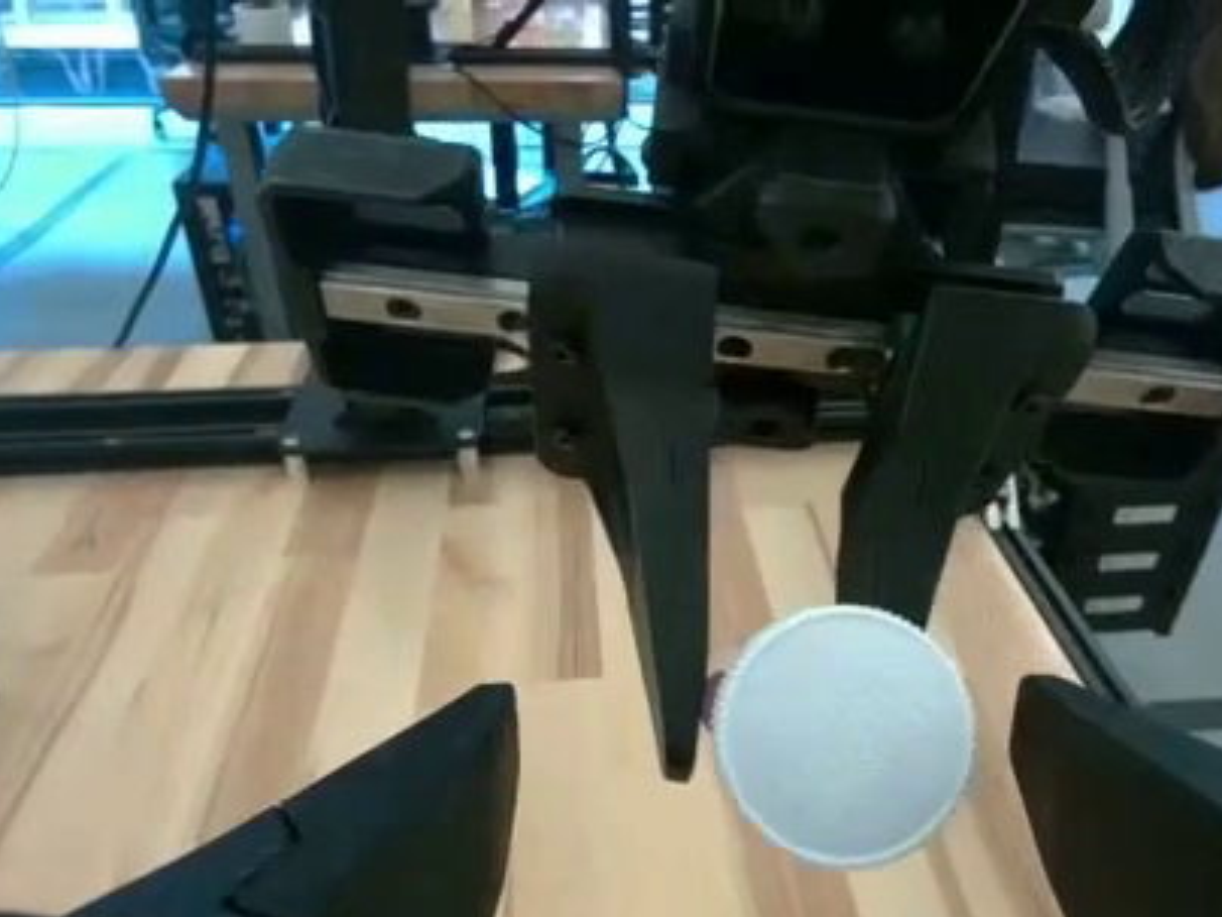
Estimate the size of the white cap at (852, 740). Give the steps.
Real size ≈ 2.7 cm
Endpoints: (753, 641), (937, 825)
Size in the image = √((937 - 753)² + (825 - 641)²) = 260 px
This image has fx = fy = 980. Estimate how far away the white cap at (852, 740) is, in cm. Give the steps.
Depth = focal length × real size / size in the image = 980 × 2.7 / 260 = 10.2 cm
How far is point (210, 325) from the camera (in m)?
2.596
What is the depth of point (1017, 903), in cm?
37.8
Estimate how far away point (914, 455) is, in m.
0.160
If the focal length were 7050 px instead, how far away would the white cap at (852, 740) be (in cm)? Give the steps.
Depth = focal length × real size / size in the image = 7050 × 2.7 / 260 = 73.2 cm
